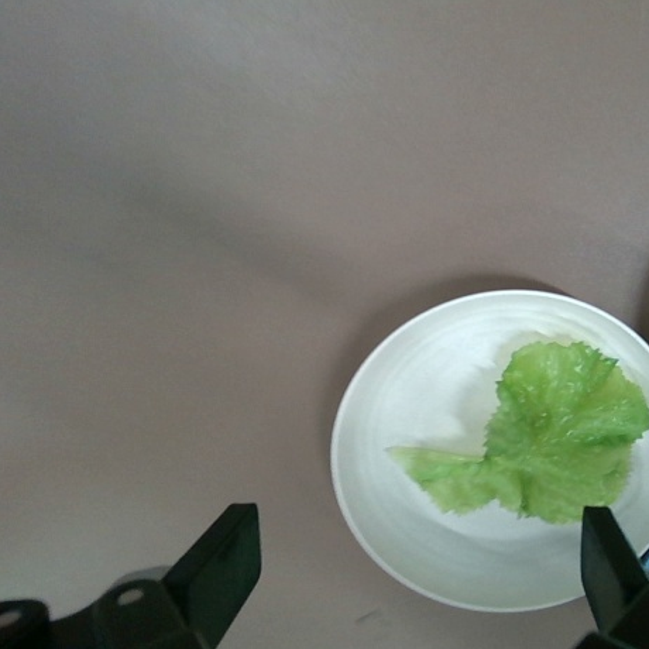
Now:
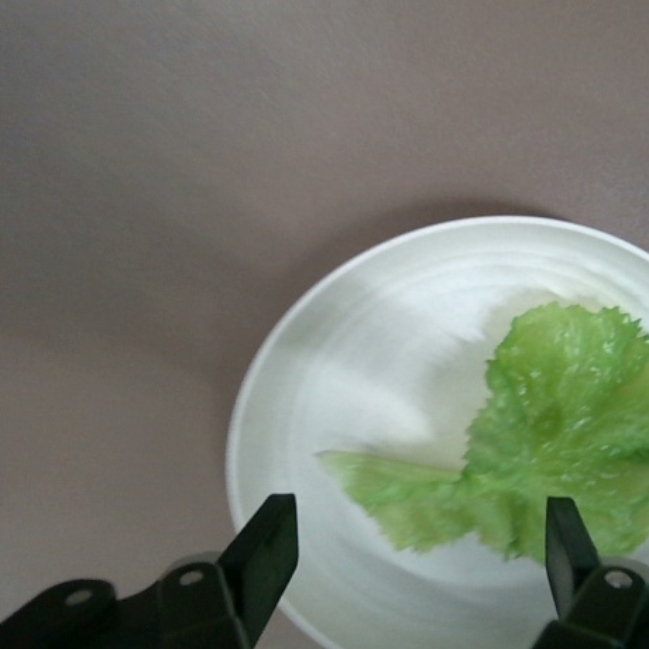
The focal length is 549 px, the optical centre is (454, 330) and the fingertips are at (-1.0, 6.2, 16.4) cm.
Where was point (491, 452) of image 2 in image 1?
[501, 441]
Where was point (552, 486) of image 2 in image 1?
[547, 464]
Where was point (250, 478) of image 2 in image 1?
[345, 467]
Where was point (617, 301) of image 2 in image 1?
[583, 336]
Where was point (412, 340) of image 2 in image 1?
[447, 370]
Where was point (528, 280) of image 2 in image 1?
[522, 325]
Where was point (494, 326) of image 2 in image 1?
[501, 357]
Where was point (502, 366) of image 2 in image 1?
[507, 384]
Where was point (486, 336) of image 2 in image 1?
[495, 364]
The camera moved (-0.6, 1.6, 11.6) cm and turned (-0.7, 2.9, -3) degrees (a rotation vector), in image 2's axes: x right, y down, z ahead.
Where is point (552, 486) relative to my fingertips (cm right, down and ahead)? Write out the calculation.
Match in image 1: (547, 464)
Lens distortion: small
Corrected for the turn = (547, 464) rotated by (0.7, -2.9, 3) degrees = (512, 460)
Disparity in x = 512 - 552 = -40 px
Pixels from centre = 512 - 454 = 58 px
Depth = (focal length * move right - pixels from centre * move ahead) / disparity = (549 * (-0.6) - 58 * 11.6) / (-40) = (-329.4 - 672.8) / (-40) = -1002.2 / (-40) = 25.1 cm
Right of the camera = (x - centre x) * depth / focal length = (552 - 454) * 25.1 / 549 = 4.5 cm
Down from the camera = (y - centre y) * depth / focal length = (486 - 330) * 25.1 / 549 = 7.1 cm
From the fingertips = (right, down, depth) - fingertips = (4.5, 7.1, 25.1) - (-1.0, 6.2, 16.4) = (5.5, 0.9, 8.7) cm
Is that point where the fingertips would close? no
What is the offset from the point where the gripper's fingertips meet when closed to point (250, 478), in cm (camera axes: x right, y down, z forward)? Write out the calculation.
Match in image 1: (345, 467)
Lens distortion: small
Corrected for the turn = (345, 467) rotated by (0.7, -2.9, 3) degrees = (309, 455)
Disparity in x = 309 - 250 = 59 px
Pixels from centre = 309 - 454 = -145 px
Depth = (focal length * move right - pixels from centre * move ahead) / disparity = (549 * (-0.6) - (-145) * 11.6) / 59 = (-329.4 - (-1682)) / 59 = 1352.6 / 59 = 22.9 cm
Right of the camera = (x - centre x) * depth / focal length = (250 - 454) * 22.9 / 549 = -8.5 cm
Down from the camera = (y - centre y) * depth / focal length = (478 - 330) * 22.9 / 549 = 6.2 cm
From the fingertips = (right, down, depth) - fingertips = (-8.5, 6.2, 22.9) - (-1.0, 6.2, 16.4) = (-7.5, 0.0, 6.5) cm
Is that point where the fingertips would close? no
